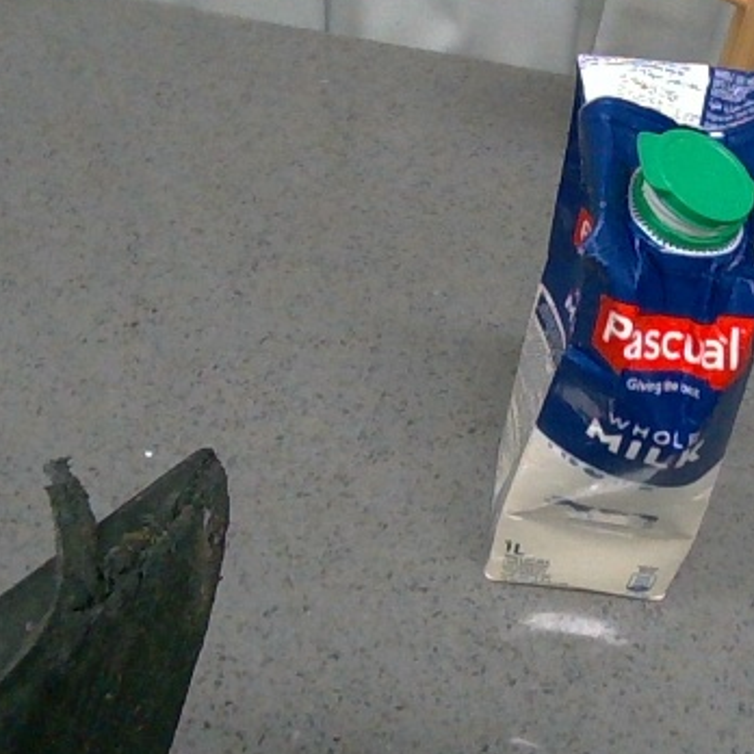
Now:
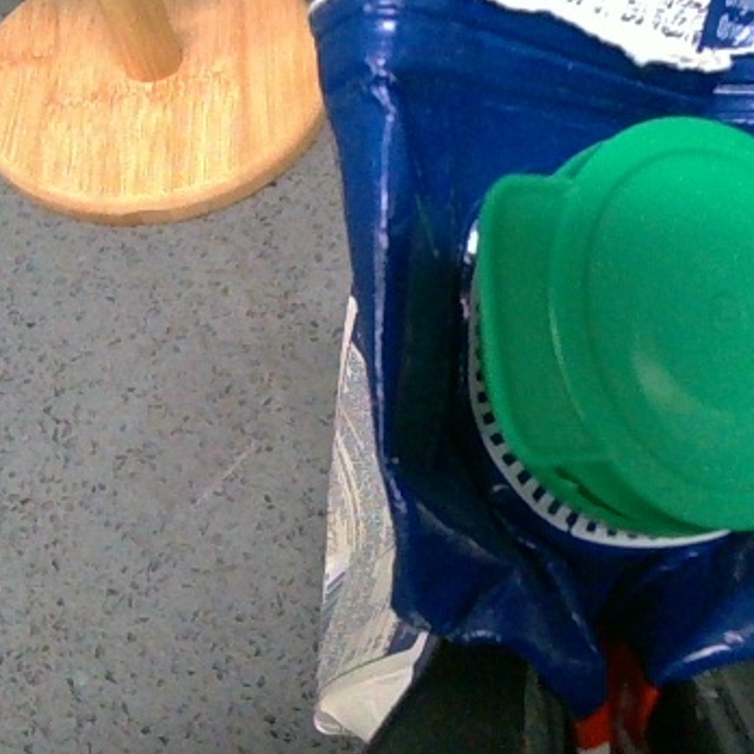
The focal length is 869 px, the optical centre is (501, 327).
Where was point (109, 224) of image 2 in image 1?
hidden
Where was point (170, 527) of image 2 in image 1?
hidden
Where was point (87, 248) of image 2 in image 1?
hidden
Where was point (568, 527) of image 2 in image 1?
on the gripper
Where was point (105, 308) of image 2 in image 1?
hidden
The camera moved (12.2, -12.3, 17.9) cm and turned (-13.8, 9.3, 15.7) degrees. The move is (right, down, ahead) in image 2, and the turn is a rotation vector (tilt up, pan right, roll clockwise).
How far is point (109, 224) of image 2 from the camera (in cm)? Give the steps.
Same point in image 1: hidden, so can't triangulate
Estimated depth ~ 29.4 cm
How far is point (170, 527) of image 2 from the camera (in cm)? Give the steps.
Same point in image 1: hidden, so can't triangulate
Estimated depth ~ 24.2 cm
